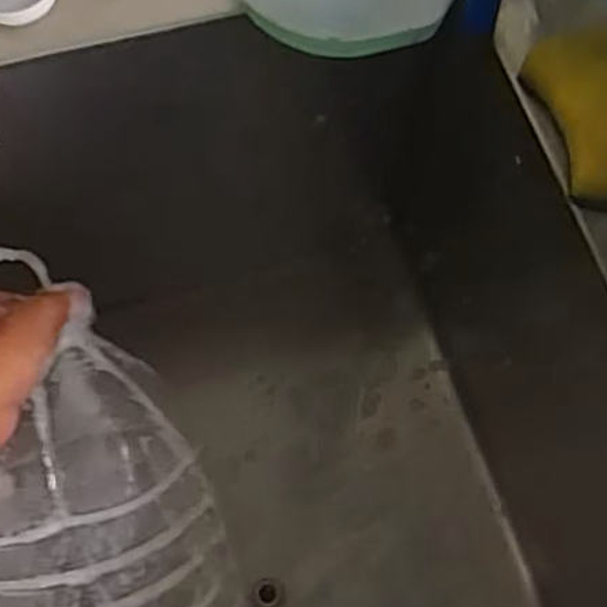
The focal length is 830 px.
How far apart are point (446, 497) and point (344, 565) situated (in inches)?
4.34

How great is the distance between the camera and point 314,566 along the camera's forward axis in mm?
747

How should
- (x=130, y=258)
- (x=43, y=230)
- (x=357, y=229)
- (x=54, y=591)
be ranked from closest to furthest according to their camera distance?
(x=54, y=591) < (x=43, y=230) < (x=130, y=258) < (x=357, y=229)

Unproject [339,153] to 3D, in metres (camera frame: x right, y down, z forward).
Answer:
(0.032, -0.133, 0.729)

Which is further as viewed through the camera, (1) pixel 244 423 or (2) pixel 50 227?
(1) pixel 244 423

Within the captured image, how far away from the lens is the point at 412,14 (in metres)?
0.458

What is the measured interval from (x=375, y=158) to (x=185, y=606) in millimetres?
402

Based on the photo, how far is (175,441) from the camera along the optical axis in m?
0.546

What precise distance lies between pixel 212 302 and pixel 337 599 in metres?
0.302

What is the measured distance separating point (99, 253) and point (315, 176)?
0.200 meters

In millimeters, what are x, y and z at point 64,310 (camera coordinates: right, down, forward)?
(-148, 4, 527)

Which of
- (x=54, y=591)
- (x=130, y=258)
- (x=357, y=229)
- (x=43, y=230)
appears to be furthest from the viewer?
(x=357, y=229)

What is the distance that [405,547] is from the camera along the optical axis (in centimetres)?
75.1

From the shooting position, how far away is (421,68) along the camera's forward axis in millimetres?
644

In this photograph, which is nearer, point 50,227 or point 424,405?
point 50,227

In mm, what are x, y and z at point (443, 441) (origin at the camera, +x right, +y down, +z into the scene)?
(134, 131, 790)

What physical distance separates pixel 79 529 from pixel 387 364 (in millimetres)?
390

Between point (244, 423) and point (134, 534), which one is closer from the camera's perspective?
point (134, 534)

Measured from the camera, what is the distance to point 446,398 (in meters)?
0.808

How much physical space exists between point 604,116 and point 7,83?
343 millimetres

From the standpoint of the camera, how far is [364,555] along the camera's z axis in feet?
2.463

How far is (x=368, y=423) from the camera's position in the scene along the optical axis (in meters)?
0.799

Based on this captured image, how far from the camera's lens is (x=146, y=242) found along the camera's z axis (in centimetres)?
73.7
